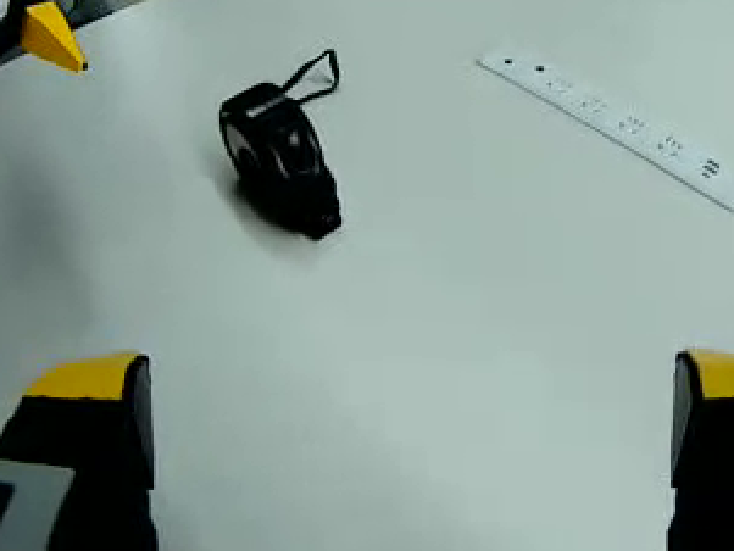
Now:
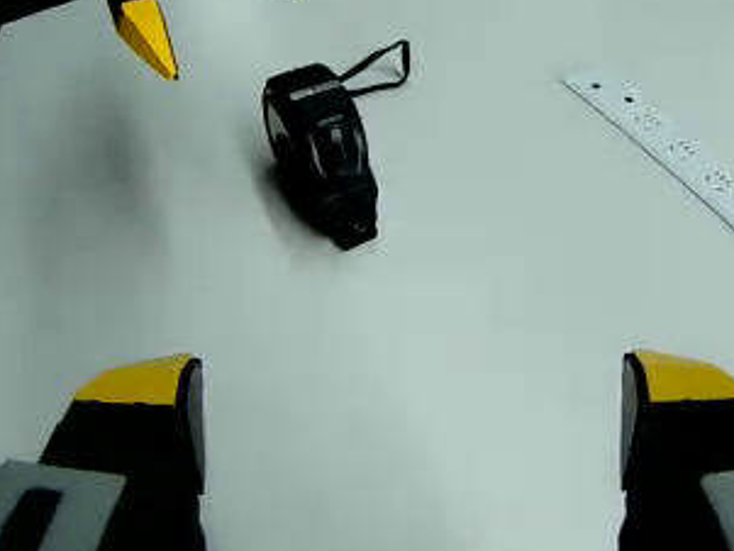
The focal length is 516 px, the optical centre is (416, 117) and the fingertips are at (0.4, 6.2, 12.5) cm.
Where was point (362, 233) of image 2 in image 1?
[330, 222]
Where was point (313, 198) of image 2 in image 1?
[279, 200]
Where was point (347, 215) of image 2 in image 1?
[314, 209]
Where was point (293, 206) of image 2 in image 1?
[261, 211]
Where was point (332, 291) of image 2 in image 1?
[308, 283]
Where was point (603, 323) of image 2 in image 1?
[558, 277]
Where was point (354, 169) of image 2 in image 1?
[313, 168]
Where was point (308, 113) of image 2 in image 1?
[266, 125]
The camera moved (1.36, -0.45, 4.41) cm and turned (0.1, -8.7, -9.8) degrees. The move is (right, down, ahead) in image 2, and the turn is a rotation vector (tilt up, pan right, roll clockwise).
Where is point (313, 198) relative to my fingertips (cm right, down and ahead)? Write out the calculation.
Match in image 1: (279, 200)
Lens distortion: too large to triangulate
Depth ≈ 29.4 cm
Right of the camera ≈ -6.0 cm
Down from the camera ≈ 4.8 cm
Offset = (right, down, depth) - fingertips = (-6.0, 4.8, 29.4) - (0.4, 6.2, 12.5) = (-6.4, -1.4, 16.9) cm
Between the fingers? no
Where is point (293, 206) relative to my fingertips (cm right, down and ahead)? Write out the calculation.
Match in image 1: (261, 211)
Lens distortion: too large to triangulate
Depth ≈ 32.9 cm
Right of the camera ≈ -8.1 cm
Down from the camera ≈ 5.9 cm
Offset = (right, down, depth) - fingertips = (-8.1, 5.9, 32.9) - (0.4, 6.2, 12.5) = (-8.5, -0.3, 20.4) cm
Between the fingers? no
